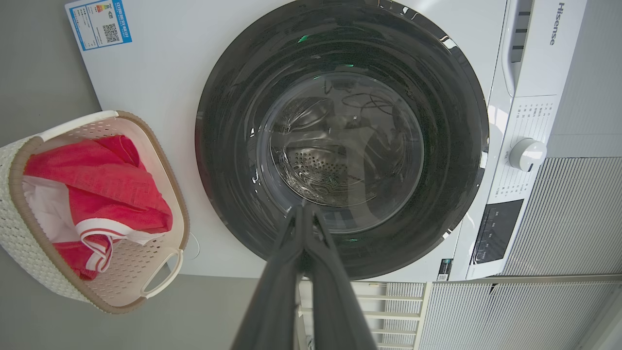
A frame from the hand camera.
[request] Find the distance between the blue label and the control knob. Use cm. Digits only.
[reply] 70.3
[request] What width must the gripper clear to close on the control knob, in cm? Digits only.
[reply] 5.1
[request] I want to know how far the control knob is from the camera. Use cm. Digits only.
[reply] 36.8
